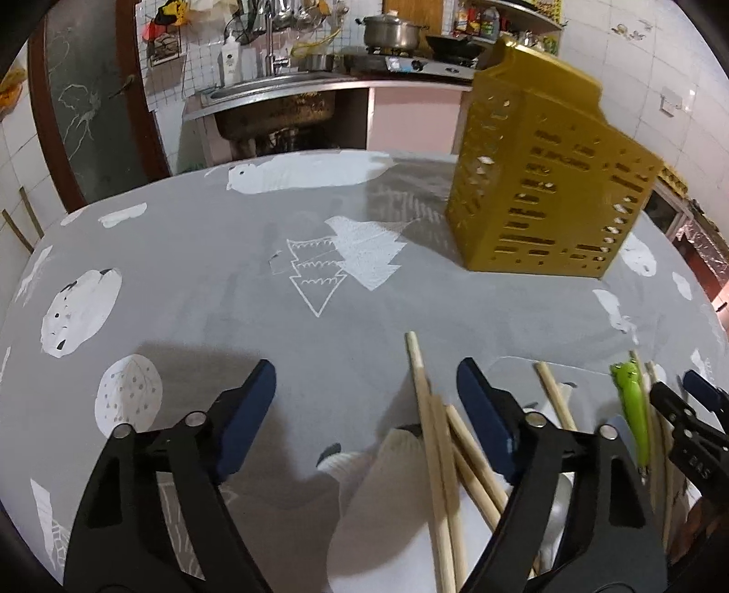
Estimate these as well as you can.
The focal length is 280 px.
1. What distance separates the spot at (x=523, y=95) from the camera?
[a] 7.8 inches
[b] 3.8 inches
[b]
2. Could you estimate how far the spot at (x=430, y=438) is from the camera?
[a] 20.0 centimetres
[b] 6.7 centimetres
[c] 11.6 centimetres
[c]
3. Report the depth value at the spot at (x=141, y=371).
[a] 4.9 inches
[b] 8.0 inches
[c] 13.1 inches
[a]
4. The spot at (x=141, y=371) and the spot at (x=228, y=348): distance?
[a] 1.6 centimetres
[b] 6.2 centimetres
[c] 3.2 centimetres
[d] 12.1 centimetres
[b]
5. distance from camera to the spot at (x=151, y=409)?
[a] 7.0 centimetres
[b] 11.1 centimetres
[b]
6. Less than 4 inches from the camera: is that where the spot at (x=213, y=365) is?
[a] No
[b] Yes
[a]
